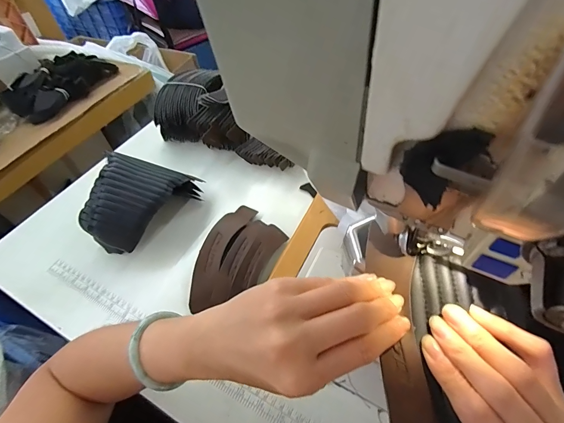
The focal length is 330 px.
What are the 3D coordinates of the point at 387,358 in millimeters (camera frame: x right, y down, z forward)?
(64, 89, 197)

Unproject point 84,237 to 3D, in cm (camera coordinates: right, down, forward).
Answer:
(-29.7, 3.8, 48.9)

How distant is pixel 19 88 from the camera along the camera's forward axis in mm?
651

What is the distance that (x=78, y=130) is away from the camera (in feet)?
2.213

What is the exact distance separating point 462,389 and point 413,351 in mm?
33

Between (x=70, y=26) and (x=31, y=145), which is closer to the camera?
(x=31, y=145)

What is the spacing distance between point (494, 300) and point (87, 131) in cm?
77.0

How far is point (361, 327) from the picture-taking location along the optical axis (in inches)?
7.25

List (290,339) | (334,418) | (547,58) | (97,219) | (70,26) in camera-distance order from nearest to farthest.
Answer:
(547,58) < (290,339) < (334,418) < (97,219) < (70,26)

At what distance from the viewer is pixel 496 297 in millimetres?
214

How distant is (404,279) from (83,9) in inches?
79.53

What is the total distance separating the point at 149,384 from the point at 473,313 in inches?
9.43

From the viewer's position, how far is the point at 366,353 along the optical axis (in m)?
0.181

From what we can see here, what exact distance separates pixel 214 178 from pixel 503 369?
1.559 feet

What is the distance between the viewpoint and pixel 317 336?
177 millimetres

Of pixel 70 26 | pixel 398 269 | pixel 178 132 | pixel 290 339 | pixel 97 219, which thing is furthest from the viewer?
pixel 70 26

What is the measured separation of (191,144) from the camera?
24.31 inches

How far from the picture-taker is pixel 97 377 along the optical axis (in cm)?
30.1

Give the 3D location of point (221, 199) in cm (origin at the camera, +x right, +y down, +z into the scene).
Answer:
(-9.8, -2.0, 53.4)

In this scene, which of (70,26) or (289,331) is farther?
(70,26)

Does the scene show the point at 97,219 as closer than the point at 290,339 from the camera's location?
No

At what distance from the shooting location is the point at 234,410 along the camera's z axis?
34.5cm

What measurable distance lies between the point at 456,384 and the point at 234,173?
45.9cm
